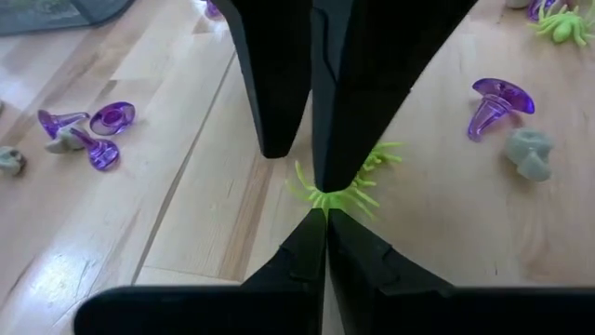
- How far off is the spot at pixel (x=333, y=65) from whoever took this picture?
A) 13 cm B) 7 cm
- B) 7 cm
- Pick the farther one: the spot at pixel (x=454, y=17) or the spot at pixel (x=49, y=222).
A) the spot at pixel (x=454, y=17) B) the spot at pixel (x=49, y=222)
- B) the spot at pixel (x=49, y=222)
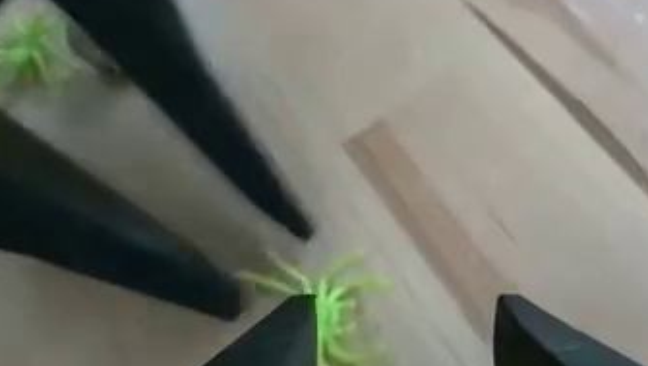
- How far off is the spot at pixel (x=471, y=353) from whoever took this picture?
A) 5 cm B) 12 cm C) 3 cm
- B) 12 cm
